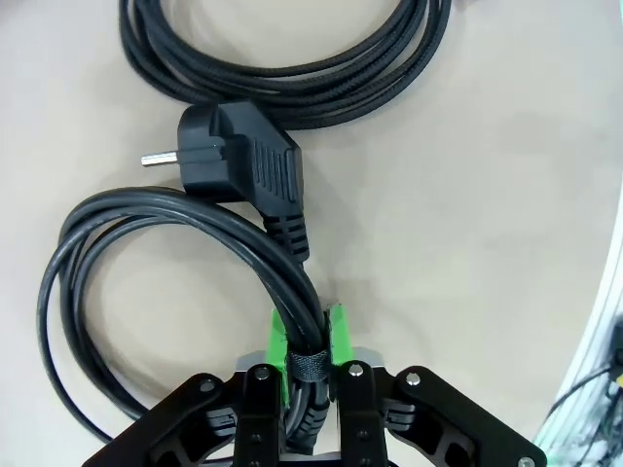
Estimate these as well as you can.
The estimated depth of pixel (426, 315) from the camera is 16.4 cm.
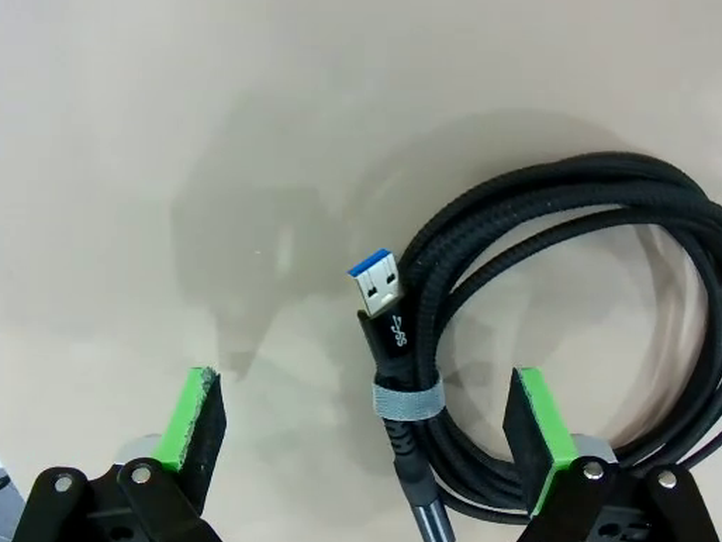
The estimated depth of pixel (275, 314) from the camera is 15.2 cm.
